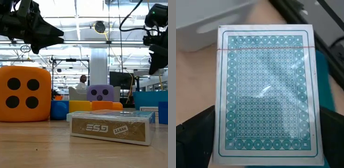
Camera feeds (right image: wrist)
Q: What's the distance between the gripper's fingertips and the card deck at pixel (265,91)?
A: About 19 millimetres.
